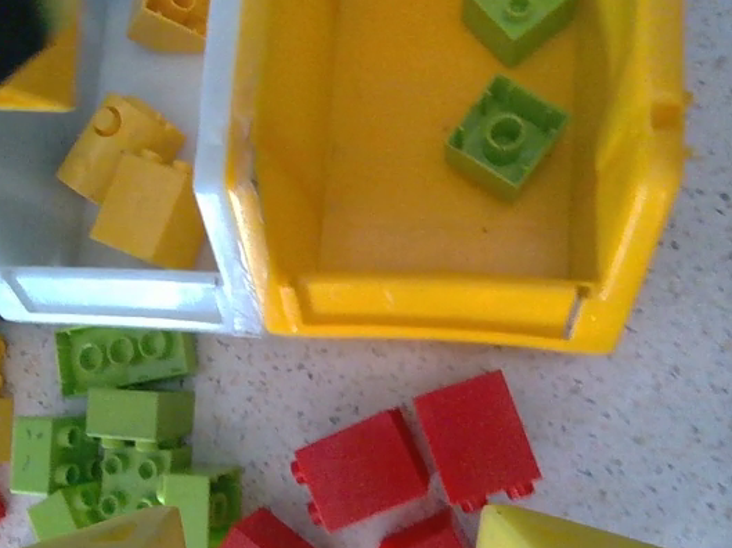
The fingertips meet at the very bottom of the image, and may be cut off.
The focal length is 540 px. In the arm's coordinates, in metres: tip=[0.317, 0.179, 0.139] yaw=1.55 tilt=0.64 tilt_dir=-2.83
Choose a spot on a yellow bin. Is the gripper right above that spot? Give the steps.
Yellow bin: at (431, 307)
Spot straight below the gripper: (394, 472)
Offset right in the image: about 0.015 m
Offset up in the image: about 0.054 m
Image right, in the arm's axes = (cos(yaw), sin(yaw)) = (cos(1.55), sin(1.55)) = (0.021, 1.000)
Image up, in the arm's axes = (-sin(yaw), cos(yaw)) = (-1.000, 0.021)
Move = offset right * image right + offset up * image up = 0.015 * (0.021, 1.000) + 0.054 * (-1.000, 0.021) = (-0.054, 0.016) m
Goal = tip + move = (0.317, 0.179) + (-0.054, 0.016) = (0.263, 0.195) m
Distance to move = sqrt((-0.054)^2 + 0.016^2) = 0.056 m
Lined up (within 0.02 m)? 0.056 >= 0.02, so no
